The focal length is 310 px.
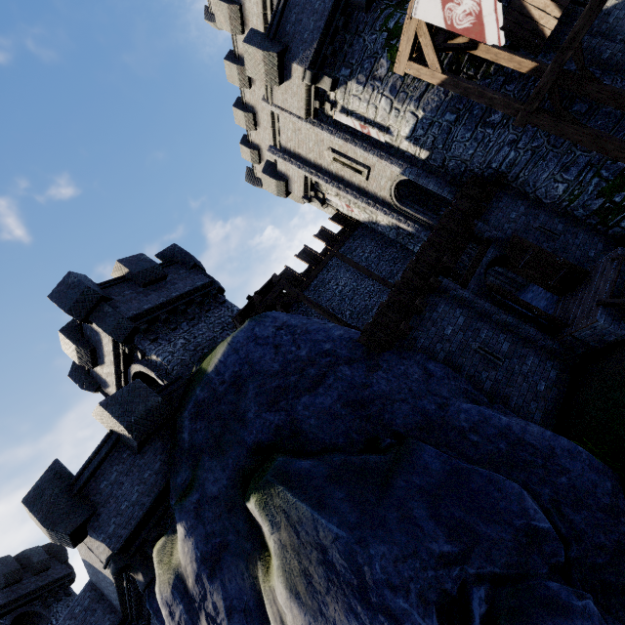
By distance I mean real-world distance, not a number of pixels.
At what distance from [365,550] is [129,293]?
13454 millimetres

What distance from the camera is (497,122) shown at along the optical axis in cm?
1196

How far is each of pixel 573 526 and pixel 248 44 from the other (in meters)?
19.1

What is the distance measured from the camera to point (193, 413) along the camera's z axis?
968 centimetres

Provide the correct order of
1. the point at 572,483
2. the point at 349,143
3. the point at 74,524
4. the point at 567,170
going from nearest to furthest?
the point at 572,483 < the point at 74,524 < the point at 567,170 < the point at 349,143

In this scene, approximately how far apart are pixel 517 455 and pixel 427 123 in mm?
12584

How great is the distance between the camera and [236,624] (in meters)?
6.08

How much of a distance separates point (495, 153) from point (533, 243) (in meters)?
4.22

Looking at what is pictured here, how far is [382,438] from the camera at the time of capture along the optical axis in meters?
7.18

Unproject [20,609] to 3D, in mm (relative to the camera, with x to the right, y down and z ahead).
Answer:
(-17505, 17797, 18703)

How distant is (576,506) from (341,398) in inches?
195

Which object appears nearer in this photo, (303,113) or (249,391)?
(249,391)

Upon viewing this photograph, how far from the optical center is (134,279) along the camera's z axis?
1441 cm

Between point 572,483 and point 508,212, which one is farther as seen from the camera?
point 508,212

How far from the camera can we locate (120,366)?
13781 millimetres

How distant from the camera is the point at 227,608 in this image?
20.6 ft

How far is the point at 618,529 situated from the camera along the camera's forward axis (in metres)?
5.41

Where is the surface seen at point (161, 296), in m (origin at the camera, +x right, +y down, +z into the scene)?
(-6.95, -0.74, 14.40)

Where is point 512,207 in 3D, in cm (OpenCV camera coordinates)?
(787, -414, 1232)

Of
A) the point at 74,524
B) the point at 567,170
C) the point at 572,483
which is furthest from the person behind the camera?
the point at 567,170

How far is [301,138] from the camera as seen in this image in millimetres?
17312

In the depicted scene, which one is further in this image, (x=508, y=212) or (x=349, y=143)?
(x=349, y=143)

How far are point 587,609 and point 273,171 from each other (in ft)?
70.8
